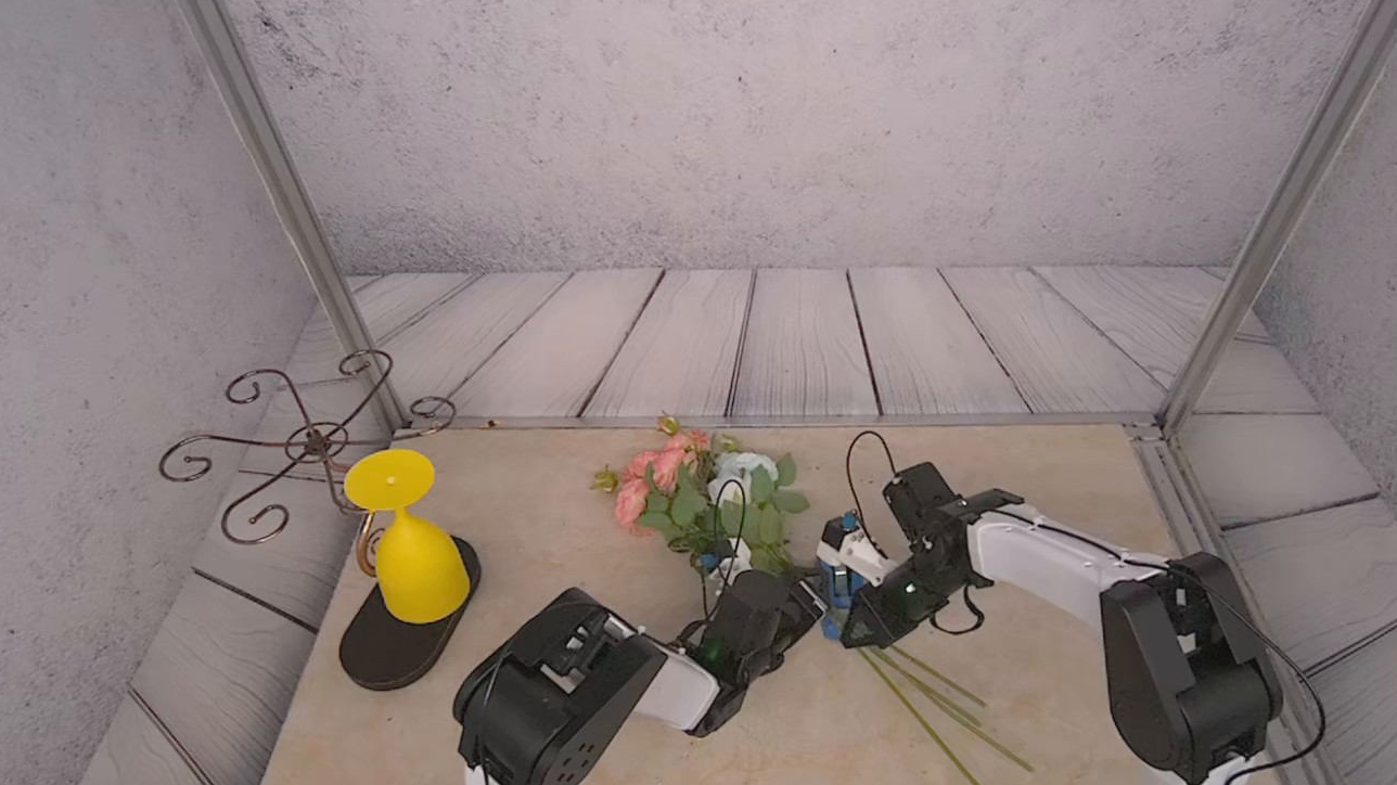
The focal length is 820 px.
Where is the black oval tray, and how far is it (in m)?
(373, 647), 0.973 m
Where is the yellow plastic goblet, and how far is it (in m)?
(424, 582), 0.783 m
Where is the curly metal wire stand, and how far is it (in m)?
(366, 372), 1.176 m
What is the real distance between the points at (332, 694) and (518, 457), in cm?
41.3
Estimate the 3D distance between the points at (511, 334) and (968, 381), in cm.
67.3
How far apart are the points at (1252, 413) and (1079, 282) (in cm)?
29.0
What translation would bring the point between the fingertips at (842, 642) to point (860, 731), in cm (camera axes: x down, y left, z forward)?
9.9, -1.9, -1.3
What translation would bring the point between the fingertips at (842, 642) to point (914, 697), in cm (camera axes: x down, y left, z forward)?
5.0, -7.3, -5.2
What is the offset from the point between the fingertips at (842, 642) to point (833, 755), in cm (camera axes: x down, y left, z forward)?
11.8, 1.4, -3.8
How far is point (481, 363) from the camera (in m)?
1.196
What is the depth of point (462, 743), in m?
0.564
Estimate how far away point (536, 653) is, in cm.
57.3
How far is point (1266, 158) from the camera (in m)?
0.966
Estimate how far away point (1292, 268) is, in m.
1.011
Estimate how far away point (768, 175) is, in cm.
98.8
